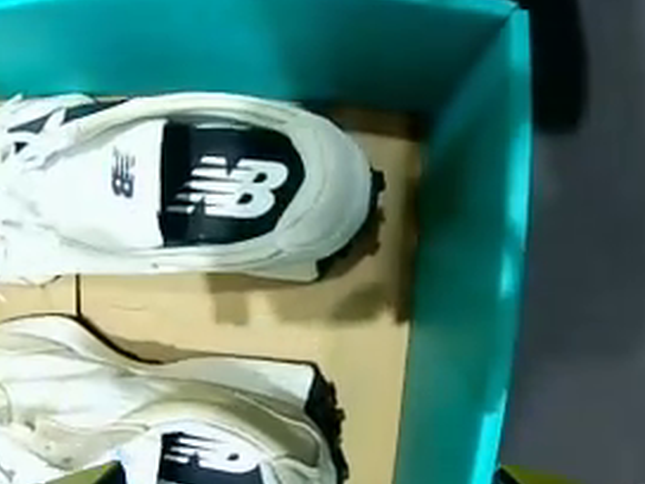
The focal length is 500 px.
The shoebox at <473, 295> appears at a camera distance of 7.7 in.
Point <409, 124> appears at a camera distance of 11.6 in.
Point <387, 342> appears at a camera distance of 11.8 in.
Point <88, 122> appears at a camera distance of 7.8 in.
Point <183, 10> appears at a camera distance of 7.0 in.
Point <513, 176> appears at a camera distance of 6.5 in.
Given point <347, 425> and point <444, 122>, the farther one from the lens is point <347, 425>.
